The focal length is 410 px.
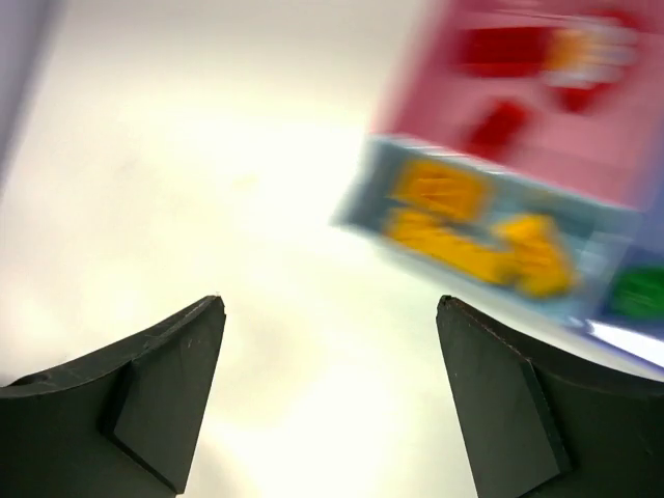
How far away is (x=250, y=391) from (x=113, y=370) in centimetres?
34.8

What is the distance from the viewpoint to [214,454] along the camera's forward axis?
0.414 meters

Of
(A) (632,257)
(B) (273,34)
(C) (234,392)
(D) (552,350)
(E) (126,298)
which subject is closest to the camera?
(D) (552,350)

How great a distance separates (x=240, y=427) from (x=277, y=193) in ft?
0.784

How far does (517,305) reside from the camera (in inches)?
12.28

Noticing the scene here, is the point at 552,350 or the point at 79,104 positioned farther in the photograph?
the point at 79,104

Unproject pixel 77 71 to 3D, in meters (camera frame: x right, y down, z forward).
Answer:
(-0.385, -0.270, 0.619)

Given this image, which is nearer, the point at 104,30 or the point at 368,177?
the point at 368,177

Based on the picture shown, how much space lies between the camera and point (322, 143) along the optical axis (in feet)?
1.339

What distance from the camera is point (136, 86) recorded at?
54.9cm

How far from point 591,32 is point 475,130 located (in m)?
0.109

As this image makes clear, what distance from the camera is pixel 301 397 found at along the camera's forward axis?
1.248ft

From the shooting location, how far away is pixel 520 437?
82 millimetres

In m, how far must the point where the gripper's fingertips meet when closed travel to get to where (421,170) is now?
0.196

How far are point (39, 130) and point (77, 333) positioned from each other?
343mm

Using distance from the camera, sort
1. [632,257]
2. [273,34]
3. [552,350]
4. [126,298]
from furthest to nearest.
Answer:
[126,298] → [273,34] → [632,257] → [552,350]

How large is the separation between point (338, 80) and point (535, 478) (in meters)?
0.396

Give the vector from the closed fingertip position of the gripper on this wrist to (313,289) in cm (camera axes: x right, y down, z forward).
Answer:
(-1.4, 2.0, 24.0)

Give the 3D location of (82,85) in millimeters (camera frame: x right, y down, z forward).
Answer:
(-370, -243, 607)

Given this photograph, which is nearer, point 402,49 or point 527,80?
point 527,80

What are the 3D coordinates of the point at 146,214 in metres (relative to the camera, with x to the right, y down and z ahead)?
(-0.226, -0.041, 0.506)

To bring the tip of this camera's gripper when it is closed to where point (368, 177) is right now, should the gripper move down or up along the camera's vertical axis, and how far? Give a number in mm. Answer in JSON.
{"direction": "up", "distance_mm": 71}

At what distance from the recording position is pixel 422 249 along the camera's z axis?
1.033 ft

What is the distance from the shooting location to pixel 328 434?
0.364m

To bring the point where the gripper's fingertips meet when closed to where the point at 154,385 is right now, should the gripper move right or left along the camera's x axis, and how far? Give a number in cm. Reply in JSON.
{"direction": "left", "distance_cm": 4.0}

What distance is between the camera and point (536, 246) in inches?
11.34

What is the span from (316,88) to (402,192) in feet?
0.555
